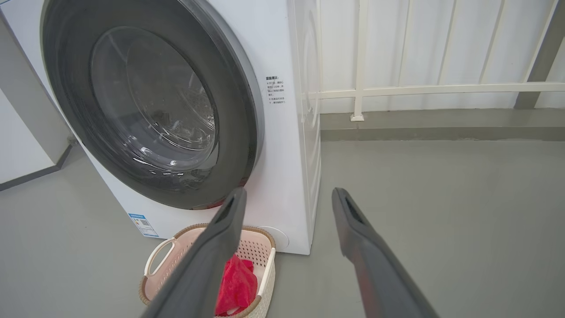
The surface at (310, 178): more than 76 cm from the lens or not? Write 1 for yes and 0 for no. 0
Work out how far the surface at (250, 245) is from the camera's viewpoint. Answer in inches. about 21.8 in
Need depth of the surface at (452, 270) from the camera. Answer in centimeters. about 51.0 cm
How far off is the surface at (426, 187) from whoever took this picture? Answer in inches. about 30.5 in
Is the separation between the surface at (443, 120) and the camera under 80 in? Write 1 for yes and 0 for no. 1
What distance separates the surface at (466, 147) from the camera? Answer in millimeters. about 956 mm
